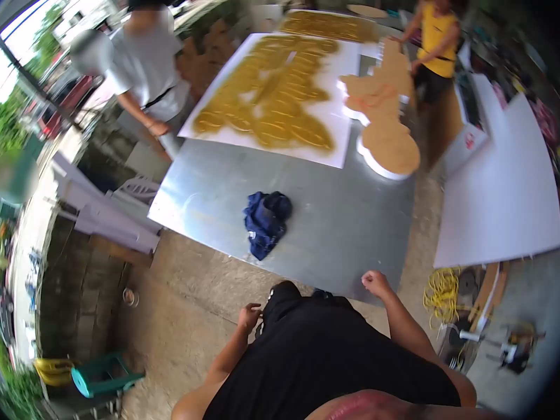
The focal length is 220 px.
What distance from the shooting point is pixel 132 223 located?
1.462 metres

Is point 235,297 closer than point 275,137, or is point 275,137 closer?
point 275,137

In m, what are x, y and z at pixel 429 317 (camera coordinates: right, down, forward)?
(1.298, 0.908, 1.338)

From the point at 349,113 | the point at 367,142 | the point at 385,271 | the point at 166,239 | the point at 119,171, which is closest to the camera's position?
the point at 385,271

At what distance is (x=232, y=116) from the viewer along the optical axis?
109.8cm

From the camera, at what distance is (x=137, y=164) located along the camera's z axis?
1.428 metres

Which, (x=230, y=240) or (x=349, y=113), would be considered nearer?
(x=230, y=240)

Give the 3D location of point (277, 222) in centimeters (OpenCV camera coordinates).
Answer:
(-1.1, 4.9, 82.7)

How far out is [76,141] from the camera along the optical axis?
0.960m

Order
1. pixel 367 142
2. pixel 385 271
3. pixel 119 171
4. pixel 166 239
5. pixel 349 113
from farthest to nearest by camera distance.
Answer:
pixel 166 239 → pixel 119 171 → pixel 349 113 → pixel 367 142 → pixel 385 271

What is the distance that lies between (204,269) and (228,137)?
108.5 cm

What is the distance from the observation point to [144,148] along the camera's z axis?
145.2 centimetres

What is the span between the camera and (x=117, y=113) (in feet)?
3.744

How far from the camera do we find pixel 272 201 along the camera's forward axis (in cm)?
82.7

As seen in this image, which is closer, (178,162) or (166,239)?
(178,162)

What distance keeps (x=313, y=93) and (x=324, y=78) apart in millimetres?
175

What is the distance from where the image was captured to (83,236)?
109.2cm

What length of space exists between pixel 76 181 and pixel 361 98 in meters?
1.822

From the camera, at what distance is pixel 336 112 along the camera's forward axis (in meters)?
1.027

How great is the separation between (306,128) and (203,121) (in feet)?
1.935

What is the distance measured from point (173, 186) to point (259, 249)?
581 mm

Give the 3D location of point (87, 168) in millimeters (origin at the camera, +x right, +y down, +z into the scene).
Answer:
(-1295, -280, 995)

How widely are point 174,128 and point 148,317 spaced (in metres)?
1.622
